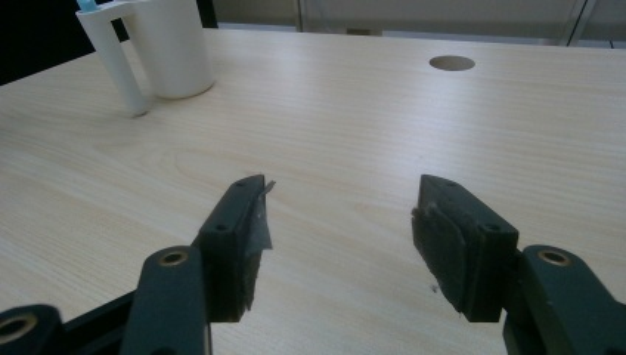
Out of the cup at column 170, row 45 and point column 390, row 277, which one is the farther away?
cup at column 170, row 45

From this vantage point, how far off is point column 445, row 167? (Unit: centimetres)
22.9

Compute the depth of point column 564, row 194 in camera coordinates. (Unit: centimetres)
20.0

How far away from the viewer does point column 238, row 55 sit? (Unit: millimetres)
452

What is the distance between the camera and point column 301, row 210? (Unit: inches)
8.2

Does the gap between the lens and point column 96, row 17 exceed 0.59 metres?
No.

